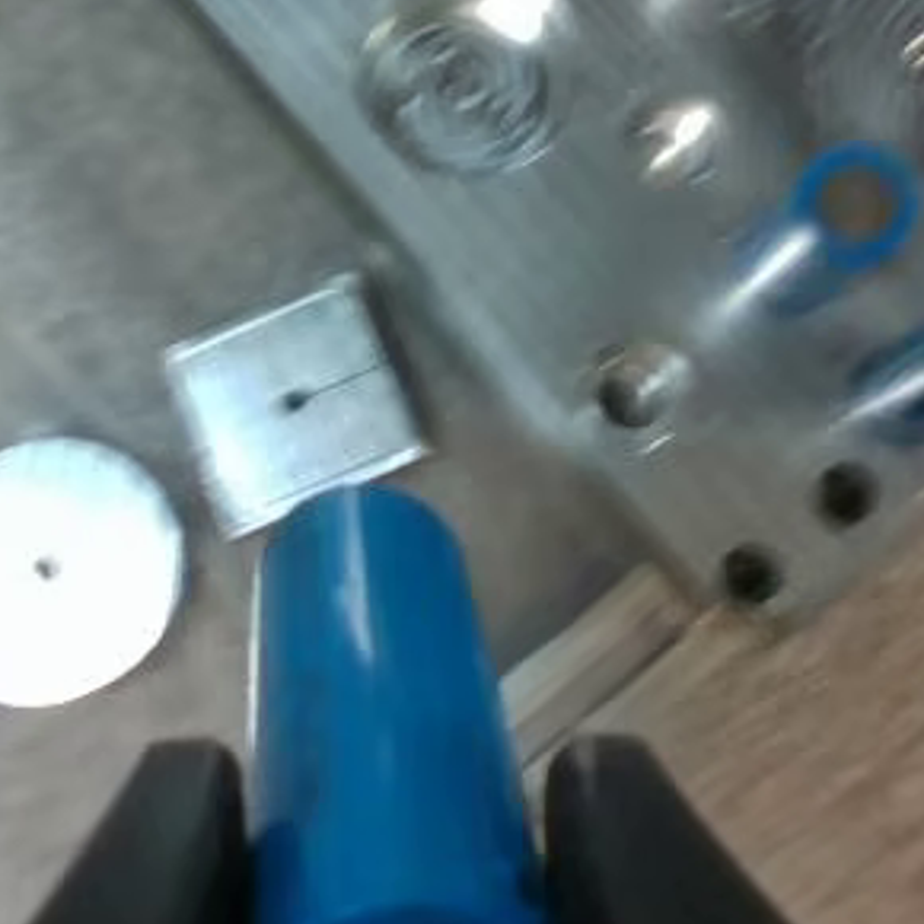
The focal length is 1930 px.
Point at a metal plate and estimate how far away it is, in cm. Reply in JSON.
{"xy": [291, 403], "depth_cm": 37.4}
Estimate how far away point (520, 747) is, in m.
0.371
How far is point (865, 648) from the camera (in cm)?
39.3
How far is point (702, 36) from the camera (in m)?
0.355
